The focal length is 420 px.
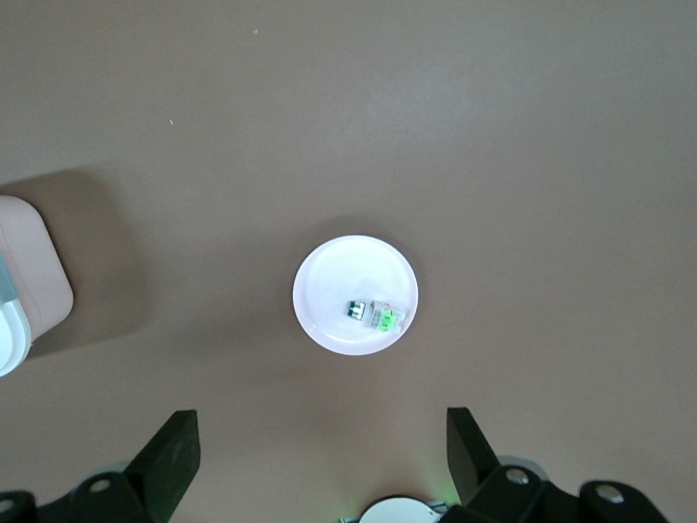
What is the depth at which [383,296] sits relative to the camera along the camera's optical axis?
63.6cm

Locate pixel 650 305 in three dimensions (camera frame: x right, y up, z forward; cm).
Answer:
(46.3, -6.5, 64.5)

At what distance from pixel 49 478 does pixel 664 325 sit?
41.17 inches

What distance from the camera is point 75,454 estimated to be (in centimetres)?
70.6

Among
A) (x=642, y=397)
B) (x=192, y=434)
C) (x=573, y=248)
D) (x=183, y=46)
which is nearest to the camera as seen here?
(x=192, y=434)

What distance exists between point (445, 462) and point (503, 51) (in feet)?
2.100

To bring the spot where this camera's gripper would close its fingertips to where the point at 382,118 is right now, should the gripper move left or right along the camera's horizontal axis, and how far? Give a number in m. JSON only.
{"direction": "right", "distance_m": 0.055}

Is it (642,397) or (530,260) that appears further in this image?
(642,397)

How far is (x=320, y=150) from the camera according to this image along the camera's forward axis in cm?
59.2

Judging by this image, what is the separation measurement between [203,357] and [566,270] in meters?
0.577

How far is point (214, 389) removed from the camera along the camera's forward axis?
67.7 centimetres

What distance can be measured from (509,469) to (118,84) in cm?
65.7

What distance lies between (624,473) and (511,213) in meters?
0.503

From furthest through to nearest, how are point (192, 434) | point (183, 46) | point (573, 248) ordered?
point (573, 248), point (183, 46), point (192, 434)

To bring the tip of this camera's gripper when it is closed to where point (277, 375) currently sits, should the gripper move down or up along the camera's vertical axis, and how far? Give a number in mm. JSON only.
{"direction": "down", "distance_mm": 119}

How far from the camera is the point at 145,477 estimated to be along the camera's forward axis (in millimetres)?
113

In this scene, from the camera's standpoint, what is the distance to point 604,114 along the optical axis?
1.903ft

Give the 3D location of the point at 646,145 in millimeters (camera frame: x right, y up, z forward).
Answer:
(417, 166, 589)

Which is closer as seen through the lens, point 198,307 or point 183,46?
point 183,46

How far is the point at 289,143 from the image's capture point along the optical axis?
58.9 centimetres

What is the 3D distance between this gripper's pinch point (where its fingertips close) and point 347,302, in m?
0.474

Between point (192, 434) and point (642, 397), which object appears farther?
point (642, 397)

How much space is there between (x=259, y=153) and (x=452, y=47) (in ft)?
0.978

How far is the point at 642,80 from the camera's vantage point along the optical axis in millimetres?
569

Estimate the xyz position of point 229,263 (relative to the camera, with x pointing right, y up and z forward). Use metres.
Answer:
(-0.182, 0.000, 0.629)

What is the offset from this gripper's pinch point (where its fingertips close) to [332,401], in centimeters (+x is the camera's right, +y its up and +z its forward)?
(-1.9, -16.4, 51.8)

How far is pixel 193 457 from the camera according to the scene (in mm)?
145
